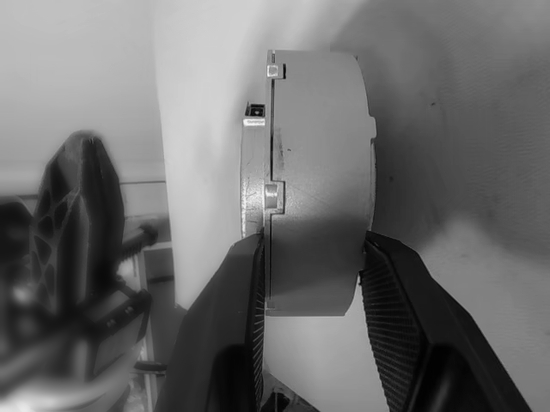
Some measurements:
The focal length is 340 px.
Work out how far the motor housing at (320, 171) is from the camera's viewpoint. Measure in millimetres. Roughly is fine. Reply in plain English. Around 82 mm.
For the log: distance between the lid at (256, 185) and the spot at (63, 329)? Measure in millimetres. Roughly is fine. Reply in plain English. 96 mm
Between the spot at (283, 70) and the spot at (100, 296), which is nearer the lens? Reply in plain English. Going with the spot at (283, 70).
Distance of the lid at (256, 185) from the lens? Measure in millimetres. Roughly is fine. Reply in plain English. 91 mm from the camera.
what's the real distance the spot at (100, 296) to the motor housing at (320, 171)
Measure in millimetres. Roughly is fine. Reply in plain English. Estimated: 104 mm.
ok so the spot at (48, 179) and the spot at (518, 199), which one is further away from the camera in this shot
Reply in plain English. The spot at (48, 179).
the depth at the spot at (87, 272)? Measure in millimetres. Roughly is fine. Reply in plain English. Approximately 119 mm.
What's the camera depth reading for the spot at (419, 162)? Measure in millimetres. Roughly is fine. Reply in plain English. Looks like 111 mm.
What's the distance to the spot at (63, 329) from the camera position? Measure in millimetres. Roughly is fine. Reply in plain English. Somewhere near 125 mm.
